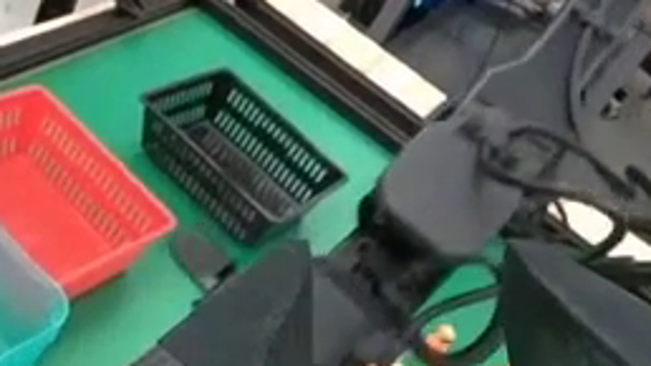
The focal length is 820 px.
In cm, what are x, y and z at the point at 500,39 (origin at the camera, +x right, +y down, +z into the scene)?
(70.3, -57.8, 325.1)

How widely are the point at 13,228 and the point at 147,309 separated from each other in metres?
0.11

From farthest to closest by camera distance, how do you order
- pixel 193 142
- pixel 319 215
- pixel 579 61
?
pixel 319 215
pixel 193 142
pixel 579 61

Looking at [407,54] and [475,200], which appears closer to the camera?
[475,200]

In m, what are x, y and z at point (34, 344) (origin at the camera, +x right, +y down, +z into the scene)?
(-0.156, 0.086, 0.444)

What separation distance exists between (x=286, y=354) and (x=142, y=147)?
0.61 metres

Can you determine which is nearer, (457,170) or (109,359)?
(457,170)

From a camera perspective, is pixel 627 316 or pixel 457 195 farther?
pixel 457 195

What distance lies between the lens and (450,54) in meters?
2.95

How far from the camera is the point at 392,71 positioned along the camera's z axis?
3.261 feet

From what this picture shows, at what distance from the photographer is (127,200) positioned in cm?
57.3

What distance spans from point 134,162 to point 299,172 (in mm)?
142

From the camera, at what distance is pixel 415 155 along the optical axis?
1.261ft

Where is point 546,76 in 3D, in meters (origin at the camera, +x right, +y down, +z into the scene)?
(0.120, -0.058, 0.440)

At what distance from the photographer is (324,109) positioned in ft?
2.83

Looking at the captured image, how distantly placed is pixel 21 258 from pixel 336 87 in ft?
1.53

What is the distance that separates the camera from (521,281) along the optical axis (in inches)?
3.88

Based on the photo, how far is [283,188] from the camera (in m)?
0.72

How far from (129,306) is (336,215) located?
23.4cm

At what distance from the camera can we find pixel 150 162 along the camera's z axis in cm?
67.5

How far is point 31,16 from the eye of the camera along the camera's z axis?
2205mm

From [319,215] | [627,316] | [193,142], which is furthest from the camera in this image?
[319,215]

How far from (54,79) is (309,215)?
0.25 meters
